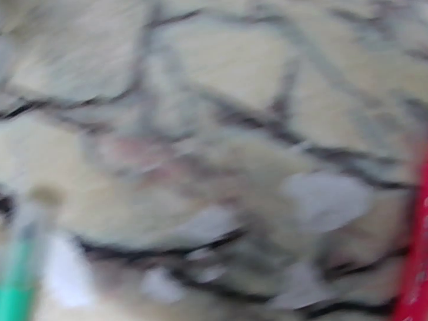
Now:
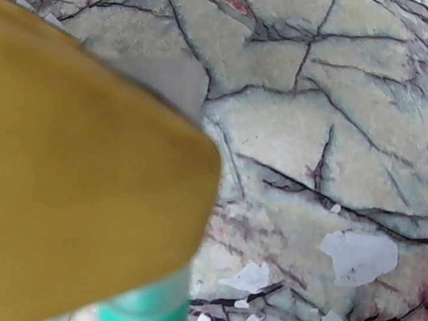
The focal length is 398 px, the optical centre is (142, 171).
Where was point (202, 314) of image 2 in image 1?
[156, 267]
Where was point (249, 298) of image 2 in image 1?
[209, 247]
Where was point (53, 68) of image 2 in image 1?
moved
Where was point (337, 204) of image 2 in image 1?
[303, 142]
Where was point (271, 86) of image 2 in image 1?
[225, 12]
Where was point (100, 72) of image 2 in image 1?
moved
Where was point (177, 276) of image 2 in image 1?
moved
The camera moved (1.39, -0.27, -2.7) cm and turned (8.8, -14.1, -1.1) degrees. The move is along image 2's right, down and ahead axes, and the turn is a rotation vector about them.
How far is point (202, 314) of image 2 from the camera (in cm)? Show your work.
In image 1: (156, 267)
Lens distortion: too large to triangulate
Estimated depth ≈ 16.7 cm
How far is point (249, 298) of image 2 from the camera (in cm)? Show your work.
In image 1: (209, 247)
Lens distortion: too large to triangulate
Estimated depth ≈ 16.1 cm
